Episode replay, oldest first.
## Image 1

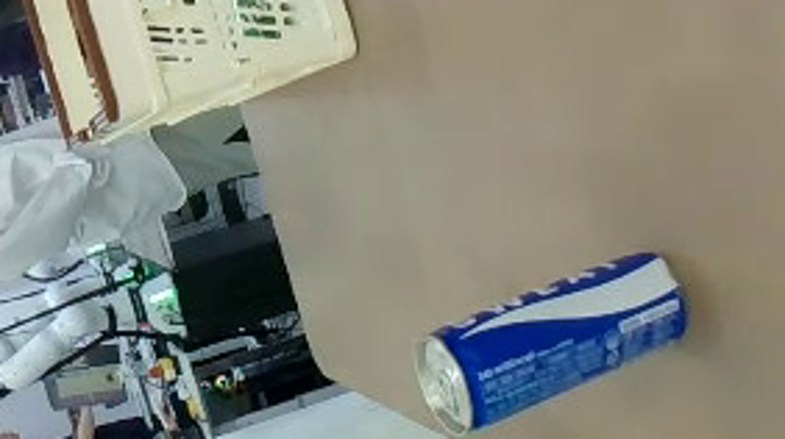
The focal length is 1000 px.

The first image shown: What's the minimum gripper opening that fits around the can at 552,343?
~5.2 cm
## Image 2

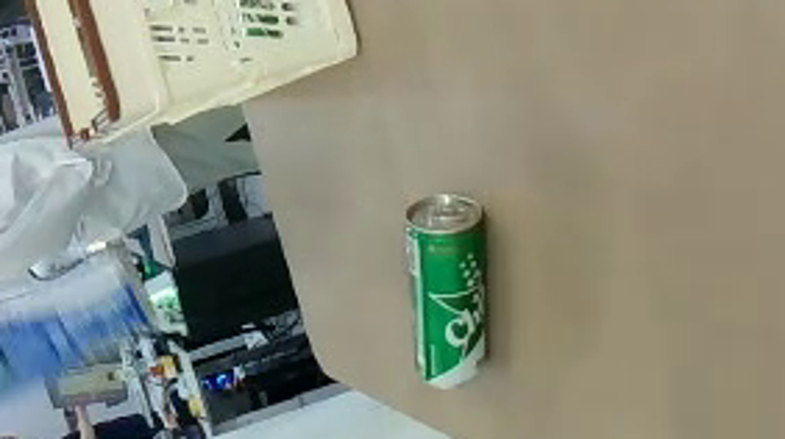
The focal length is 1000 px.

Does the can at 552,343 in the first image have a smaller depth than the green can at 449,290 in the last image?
Yes
